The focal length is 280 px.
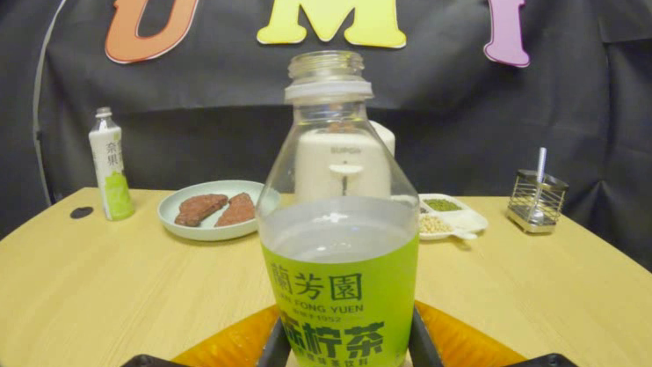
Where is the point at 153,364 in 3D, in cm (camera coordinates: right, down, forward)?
(-6.5, 7.2, 6.5)

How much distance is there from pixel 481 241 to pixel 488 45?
54.9cm

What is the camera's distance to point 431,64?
1.795 feet

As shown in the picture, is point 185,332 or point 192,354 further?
point 185,332

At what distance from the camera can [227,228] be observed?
347 millimetres

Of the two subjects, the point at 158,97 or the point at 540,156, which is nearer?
the point at 540,156

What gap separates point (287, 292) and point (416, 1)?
2.344 feet

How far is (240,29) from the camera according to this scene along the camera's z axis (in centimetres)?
51.5

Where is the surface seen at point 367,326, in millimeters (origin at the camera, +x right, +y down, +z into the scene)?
(15, 62, 94)

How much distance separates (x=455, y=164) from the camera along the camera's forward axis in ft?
2.021

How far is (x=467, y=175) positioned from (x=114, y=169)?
73.4cm

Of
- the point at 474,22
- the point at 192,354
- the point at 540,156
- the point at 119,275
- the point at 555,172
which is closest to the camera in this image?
the point at 192,354

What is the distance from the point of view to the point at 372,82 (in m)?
0.560

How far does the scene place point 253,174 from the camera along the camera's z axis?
602 millimetres

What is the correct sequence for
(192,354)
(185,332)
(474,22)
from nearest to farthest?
(192,354) < (185,332) < (474,22)

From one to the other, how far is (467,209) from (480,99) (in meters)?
0.335

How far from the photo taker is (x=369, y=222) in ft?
0.309

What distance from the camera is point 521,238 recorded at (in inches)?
14.36

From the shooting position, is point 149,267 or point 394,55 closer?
point 149,267

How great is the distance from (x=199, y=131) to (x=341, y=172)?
56.3 centimetres

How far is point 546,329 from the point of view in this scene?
0.173 meters

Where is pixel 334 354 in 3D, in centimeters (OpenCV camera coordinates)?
(0.2, 8.2, 9.8)

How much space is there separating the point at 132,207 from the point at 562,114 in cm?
108.0
